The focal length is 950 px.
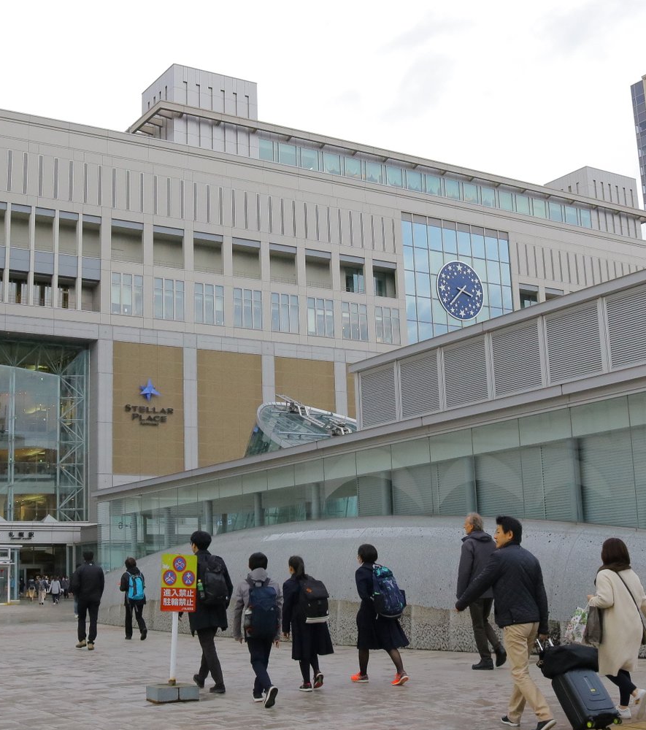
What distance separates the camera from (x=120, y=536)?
98.7 ft

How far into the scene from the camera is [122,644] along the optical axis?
17796 millimetres

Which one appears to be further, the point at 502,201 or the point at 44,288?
the point at 502,201

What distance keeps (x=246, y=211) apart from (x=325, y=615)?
47.2m

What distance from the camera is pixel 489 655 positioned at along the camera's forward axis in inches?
461

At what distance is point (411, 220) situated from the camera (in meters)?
61.9

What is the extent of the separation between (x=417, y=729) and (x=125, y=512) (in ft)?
75.6

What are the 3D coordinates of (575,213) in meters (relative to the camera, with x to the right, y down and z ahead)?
(19.75, -11.85, 75.00)

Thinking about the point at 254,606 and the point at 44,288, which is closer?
the point at 254,606

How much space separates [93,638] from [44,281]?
37.5 metres

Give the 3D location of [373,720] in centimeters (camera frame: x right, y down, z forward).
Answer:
(44, 311, 834)

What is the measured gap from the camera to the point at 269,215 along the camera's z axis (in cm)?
5667

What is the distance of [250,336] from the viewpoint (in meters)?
55.0

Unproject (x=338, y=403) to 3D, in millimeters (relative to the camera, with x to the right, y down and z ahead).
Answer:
(910, 2278, 56795)

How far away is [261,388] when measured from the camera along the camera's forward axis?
54515 mm

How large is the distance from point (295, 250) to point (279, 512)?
37.0 metres

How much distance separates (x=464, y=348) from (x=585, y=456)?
623 centimetres

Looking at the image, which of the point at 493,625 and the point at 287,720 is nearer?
the point at 287,720

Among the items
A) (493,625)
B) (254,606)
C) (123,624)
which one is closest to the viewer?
(254,606)

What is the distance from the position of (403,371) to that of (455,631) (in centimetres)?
833

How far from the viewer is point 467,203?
64.7 metres

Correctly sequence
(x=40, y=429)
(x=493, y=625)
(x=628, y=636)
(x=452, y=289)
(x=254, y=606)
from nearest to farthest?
1. (x=628, y=636)
2. (x=254, y=606)
3. (x=493, y=625)
4. (x=40, y=429)
5. (x=452, y=289)

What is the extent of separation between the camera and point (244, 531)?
22.5 m
